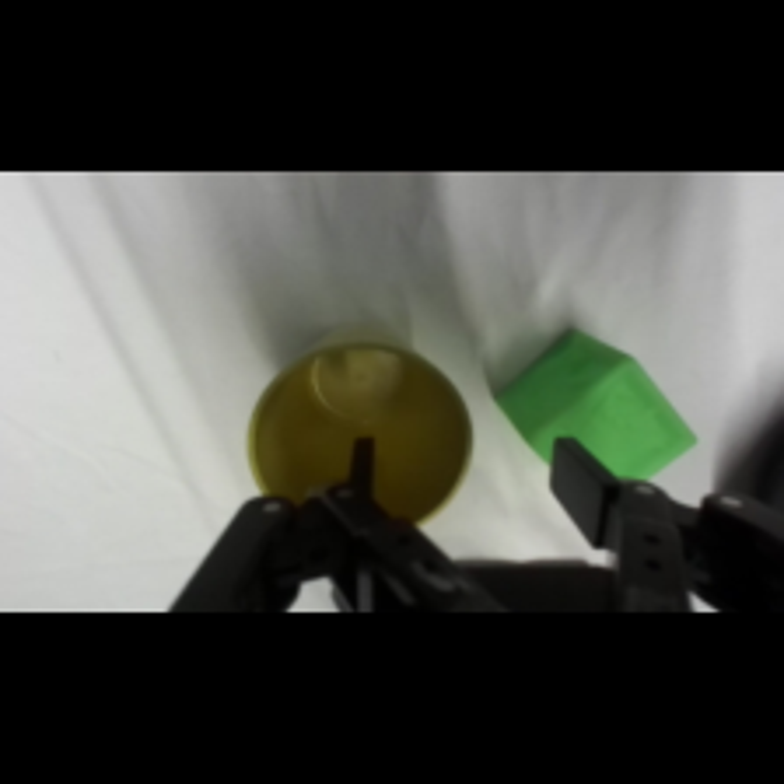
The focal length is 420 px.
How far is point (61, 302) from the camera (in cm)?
20.2
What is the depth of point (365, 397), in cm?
22.0
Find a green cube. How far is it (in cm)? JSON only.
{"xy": [596, 407], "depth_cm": 17.9}
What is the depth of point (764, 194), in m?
0.20
